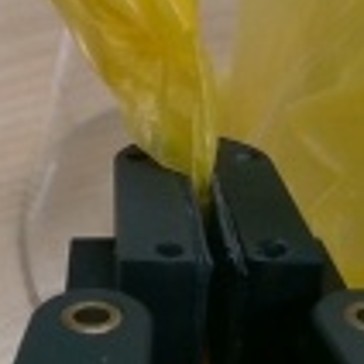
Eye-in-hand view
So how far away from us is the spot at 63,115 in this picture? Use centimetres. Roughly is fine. 27 cm
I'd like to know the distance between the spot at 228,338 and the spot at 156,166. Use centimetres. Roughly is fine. 3 cm
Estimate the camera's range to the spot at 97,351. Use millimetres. 67 mm
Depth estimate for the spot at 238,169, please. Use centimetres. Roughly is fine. 11 cm
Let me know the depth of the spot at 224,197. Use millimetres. 96 mm
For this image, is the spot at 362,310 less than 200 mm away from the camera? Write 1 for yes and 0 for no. 1
